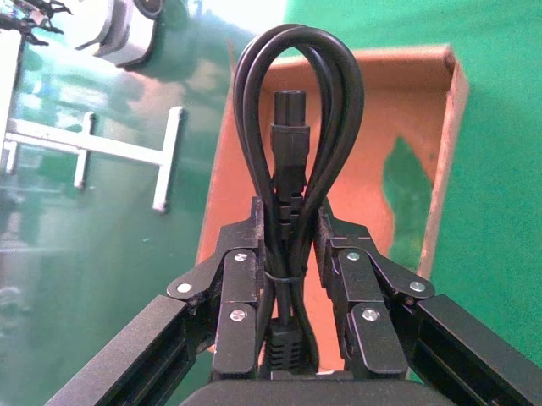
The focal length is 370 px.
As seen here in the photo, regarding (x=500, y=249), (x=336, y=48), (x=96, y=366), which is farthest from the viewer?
(x=500, y=249)

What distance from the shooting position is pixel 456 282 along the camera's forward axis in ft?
0.832

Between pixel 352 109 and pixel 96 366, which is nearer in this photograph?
pixel 96 366

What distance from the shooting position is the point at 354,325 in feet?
0.294

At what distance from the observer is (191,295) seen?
0.102 meters

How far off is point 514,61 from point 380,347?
24.8cm

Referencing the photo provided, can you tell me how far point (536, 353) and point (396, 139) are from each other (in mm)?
174

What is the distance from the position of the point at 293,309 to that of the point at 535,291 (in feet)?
0.539

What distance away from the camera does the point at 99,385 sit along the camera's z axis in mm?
76

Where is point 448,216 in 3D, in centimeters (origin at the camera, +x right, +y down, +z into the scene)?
(12.7, 1.0, 26.3)

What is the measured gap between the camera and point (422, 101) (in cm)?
29.2

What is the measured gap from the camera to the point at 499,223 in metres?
0.243

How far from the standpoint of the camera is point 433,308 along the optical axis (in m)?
0.099

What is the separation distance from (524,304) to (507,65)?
6.16 inches

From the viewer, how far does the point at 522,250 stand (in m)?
0.230

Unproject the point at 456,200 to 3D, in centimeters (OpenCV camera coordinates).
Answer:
(13.1, -0.2, 26.0)

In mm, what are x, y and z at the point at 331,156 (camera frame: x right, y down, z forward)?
(23, -18, 143)

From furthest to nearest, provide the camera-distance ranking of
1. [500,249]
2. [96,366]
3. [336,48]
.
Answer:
[500,249], [336,48], [96,366]

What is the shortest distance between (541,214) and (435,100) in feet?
0.366

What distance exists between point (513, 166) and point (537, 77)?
0.058 metres

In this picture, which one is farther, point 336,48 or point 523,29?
point 523,29

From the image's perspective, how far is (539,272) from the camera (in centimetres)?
22.2

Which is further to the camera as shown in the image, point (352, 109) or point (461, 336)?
point (352, 109)
